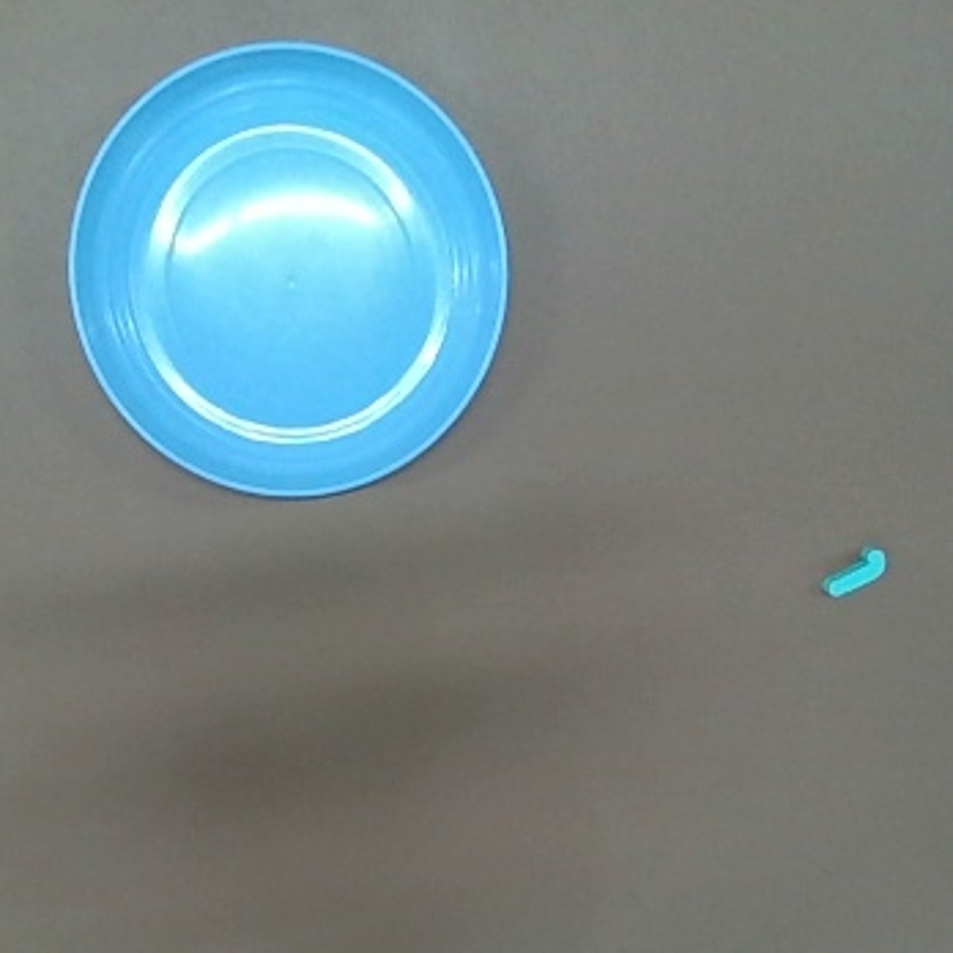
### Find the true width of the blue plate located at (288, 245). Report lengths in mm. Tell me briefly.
Measured across, the blue plate located at (288, 245) comes to 197 mm.

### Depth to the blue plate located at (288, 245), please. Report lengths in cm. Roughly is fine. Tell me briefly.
The blue plate located at (288, 245) lies at roughly 49 cm from the camera.

